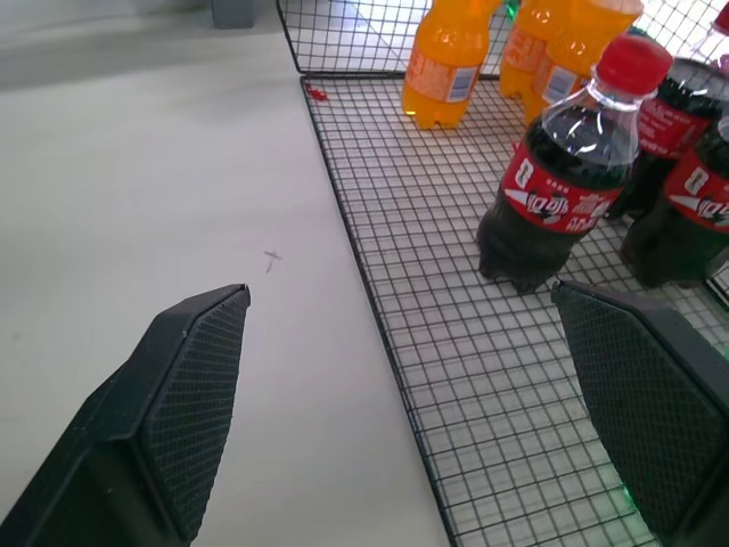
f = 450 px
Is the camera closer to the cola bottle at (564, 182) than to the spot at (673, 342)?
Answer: no
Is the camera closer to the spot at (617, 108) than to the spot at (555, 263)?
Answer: yes
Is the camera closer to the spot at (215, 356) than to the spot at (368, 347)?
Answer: yes
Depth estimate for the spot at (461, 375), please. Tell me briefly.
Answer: It's about 25.7 cm away.
